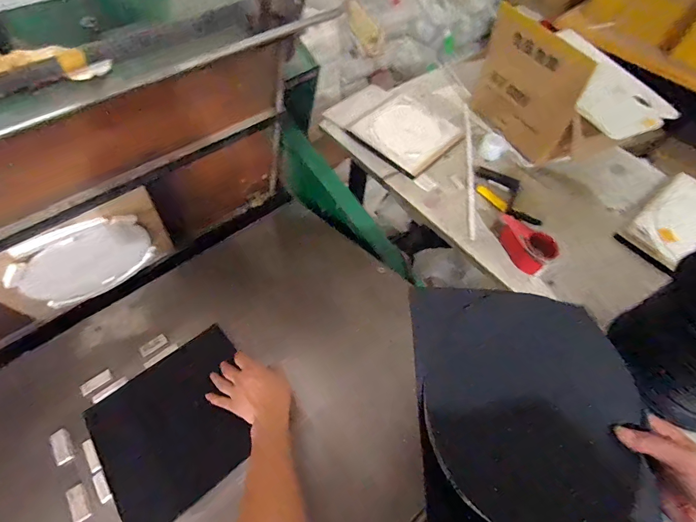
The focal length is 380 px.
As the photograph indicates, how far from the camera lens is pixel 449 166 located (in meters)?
1.094

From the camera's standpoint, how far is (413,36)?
2148 mm

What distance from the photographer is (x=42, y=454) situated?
0.610 m

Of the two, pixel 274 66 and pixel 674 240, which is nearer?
pixel 274 66

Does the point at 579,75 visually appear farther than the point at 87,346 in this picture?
Yes

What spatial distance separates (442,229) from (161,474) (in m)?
0.770

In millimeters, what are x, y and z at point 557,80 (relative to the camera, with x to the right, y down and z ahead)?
(534, -459, 975)

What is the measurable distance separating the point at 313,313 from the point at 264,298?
0.378 ft

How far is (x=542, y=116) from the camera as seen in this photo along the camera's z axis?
42.33 inches

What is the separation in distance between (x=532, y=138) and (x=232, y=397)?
3.523 feet

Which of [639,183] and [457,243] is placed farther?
[639,183]

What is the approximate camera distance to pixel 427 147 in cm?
109.3

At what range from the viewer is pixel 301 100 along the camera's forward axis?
898 mm

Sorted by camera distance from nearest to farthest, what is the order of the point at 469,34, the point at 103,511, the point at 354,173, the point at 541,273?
the point at 103,511 < the point at 541,273 < the point at 354,173 < the point at 469,34

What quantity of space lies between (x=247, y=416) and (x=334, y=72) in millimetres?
1643

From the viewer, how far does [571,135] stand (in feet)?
3.310

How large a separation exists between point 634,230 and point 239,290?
3.293ft

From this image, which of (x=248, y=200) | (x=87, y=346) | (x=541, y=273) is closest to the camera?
(x=87, y=346)

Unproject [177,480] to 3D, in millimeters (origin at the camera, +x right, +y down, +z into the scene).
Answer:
(-260, 335, 584)

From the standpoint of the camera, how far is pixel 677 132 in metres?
1.727

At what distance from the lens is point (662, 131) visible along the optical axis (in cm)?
176.5

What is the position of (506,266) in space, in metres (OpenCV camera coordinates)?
(0.385, 0.013, 0.928)

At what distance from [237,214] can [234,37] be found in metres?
0.494
